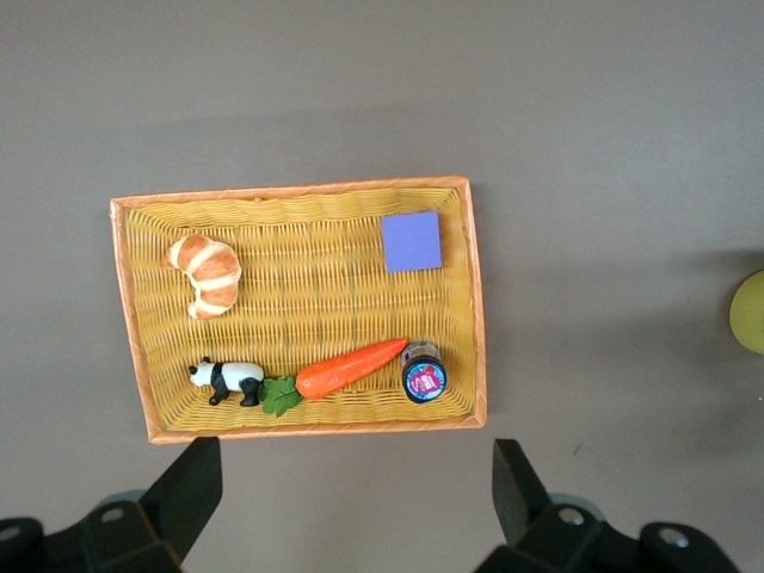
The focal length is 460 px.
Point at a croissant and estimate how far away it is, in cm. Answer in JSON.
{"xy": [208, 262], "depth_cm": 52.0}
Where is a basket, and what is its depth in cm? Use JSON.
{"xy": [319, 295], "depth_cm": 57.2}
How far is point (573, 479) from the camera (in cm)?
60.5
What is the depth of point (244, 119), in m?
0.55
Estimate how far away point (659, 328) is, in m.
0.58
